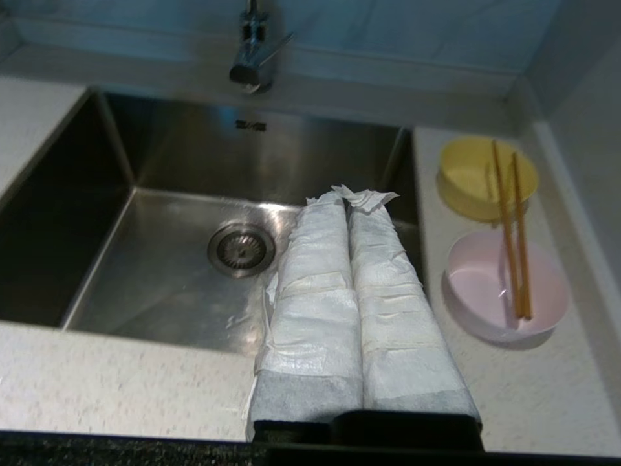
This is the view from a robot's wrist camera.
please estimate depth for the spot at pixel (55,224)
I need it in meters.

Along the camera's viewing axis, the spot at pixel (55,224) is 0.593 meters out.

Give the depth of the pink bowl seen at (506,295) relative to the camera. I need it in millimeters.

The depth of the pink bowl seen at (506,295) is 435 millimeters.

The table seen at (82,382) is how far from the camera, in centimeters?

The z-distance from the camera to the table seen at (82,382) is 36.3 centimeters.

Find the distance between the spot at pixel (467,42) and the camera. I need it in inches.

Looking through the camera, the spot at pixel (467,42) is about 26.6 inches away.

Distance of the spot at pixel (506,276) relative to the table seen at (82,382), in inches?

The actual distance between the table seen at (82,382) and the spot at pixel (506,276) is close to 16.8 inches.

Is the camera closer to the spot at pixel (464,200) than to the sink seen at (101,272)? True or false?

true

